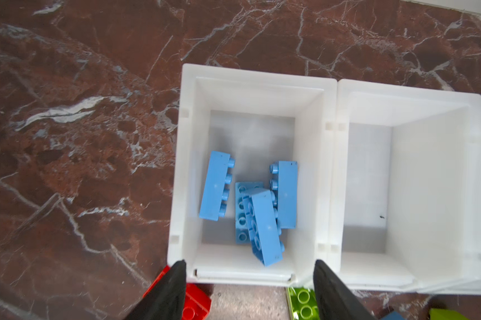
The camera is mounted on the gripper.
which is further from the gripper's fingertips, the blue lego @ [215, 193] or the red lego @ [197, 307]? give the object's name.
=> The red lego
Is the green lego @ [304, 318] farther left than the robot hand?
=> No
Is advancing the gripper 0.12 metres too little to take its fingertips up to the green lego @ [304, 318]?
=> No
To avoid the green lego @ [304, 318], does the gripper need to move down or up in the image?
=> Up
